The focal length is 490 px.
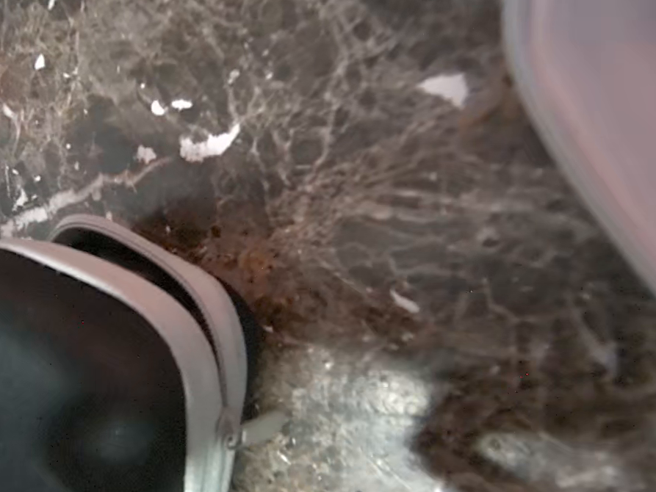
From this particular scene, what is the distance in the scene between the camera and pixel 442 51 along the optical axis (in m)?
0.105

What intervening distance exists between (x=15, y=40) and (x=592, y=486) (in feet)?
0.663

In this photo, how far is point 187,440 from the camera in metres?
0.101

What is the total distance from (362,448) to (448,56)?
0.085m

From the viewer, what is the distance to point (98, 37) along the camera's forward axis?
14.1 centimetres

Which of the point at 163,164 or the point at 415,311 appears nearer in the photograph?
the point at 415,311

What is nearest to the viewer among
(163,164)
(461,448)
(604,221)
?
(604,221)

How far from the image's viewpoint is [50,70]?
0.154 m

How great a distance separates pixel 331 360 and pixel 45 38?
13.7cm

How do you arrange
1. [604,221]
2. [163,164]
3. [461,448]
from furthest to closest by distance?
[163,164]
[461,448]
[604,221]

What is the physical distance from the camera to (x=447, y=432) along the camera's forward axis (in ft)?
0.395

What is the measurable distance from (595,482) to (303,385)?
5.8 centimetres

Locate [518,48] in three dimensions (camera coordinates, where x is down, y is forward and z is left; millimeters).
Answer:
(-31, 97, -30)

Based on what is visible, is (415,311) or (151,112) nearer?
(415,311)

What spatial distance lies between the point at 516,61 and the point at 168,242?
9.6 cm

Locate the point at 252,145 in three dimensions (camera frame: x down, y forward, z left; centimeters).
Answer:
(-2.4, 12.6, 2.0)

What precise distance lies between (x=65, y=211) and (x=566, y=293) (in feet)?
0.497

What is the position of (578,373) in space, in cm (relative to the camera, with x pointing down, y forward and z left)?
(2.1, 10.8, -4.2)

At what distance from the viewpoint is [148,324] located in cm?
10.0

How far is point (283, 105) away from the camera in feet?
0.395

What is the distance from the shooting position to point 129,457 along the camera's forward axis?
9.4 cm

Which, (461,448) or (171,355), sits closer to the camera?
(171,355)

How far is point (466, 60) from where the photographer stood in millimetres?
103
